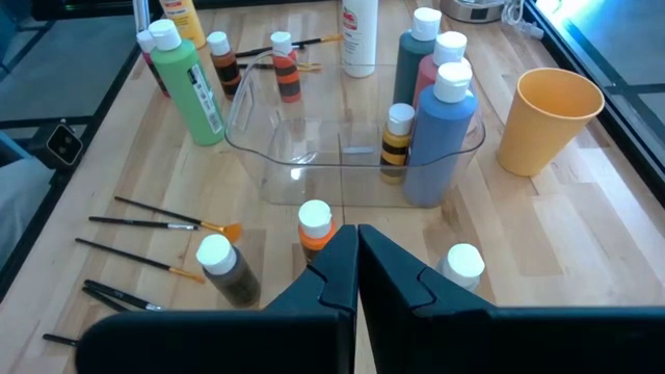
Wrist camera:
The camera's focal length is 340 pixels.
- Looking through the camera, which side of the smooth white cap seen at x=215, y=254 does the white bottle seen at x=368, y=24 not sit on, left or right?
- left
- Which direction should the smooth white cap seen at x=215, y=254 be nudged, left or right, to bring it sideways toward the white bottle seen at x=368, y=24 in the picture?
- right
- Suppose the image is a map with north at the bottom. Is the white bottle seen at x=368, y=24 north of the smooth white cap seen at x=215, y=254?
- no
